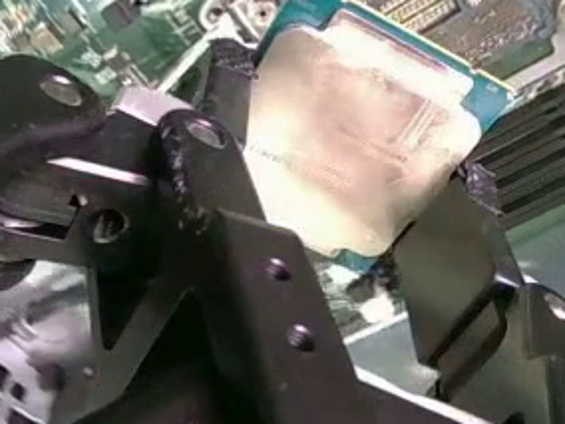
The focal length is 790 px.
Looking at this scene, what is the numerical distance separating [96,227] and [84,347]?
22.5 cm

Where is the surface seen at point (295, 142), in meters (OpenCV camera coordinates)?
(0.002, -0.013, 0.144)

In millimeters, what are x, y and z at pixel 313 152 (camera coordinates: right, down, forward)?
(6, -11, 145)

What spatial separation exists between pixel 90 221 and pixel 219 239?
2.5 centimetres

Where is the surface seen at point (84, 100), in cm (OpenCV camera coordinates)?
(-2.6, -1.5, 10.4)

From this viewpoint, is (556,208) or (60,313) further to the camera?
(60,313)

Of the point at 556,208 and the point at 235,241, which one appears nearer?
the point at 235,241

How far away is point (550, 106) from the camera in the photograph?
227mm

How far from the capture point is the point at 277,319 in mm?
79

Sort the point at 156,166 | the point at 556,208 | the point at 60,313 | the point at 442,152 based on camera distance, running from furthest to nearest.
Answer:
the point at 60,313
the point at 556,208
the point at 442,152
the point at 156,166

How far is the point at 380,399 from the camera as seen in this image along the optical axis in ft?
0.287

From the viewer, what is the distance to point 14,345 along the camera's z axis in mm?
320

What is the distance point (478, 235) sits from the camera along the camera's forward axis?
0.438ft

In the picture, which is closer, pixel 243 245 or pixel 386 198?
pixel 243 245

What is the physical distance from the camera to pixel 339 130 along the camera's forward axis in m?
0.142

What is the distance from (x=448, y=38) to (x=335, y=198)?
84 mm

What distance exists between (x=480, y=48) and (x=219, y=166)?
13.1 centimetres

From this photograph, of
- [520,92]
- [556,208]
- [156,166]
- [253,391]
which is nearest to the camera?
[253,391]

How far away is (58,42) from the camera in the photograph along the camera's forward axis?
0.221 meters

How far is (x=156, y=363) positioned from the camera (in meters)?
0.095

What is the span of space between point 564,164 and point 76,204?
17.9 cm

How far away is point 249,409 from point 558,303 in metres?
0.070

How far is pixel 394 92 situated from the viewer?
0.137m
